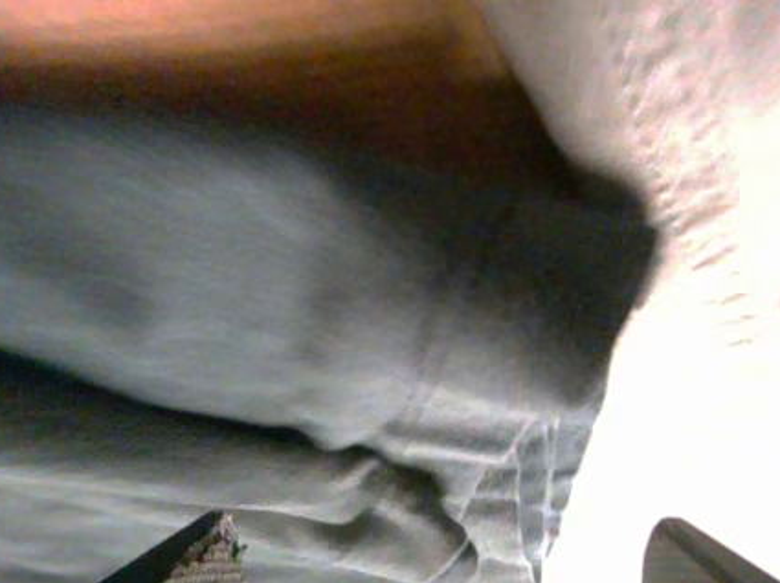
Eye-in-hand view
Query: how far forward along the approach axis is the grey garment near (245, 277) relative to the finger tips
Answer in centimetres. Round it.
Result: 2 cm
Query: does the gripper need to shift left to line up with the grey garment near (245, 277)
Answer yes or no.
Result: Yes
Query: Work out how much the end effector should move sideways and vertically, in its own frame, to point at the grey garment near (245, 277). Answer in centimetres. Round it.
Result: Left by 3 cm and up by 4 cm
